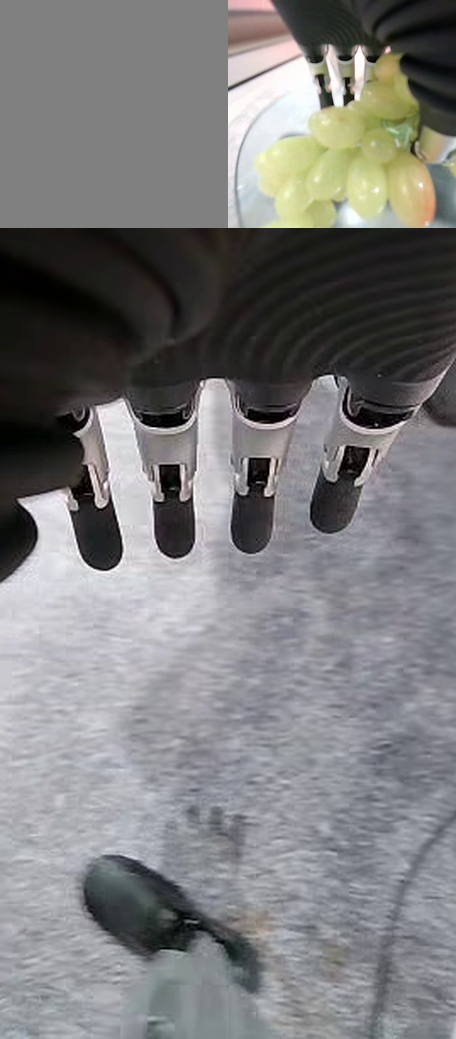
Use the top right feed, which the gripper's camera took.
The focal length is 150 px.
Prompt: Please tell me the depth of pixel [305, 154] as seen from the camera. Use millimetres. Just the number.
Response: 88

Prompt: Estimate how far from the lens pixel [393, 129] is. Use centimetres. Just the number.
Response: 8.6

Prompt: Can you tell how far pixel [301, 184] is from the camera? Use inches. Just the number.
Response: 3.4

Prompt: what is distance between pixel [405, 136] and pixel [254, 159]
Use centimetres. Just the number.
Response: 23.9

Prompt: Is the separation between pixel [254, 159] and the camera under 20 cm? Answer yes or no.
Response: No.

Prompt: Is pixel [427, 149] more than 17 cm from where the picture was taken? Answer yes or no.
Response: No.

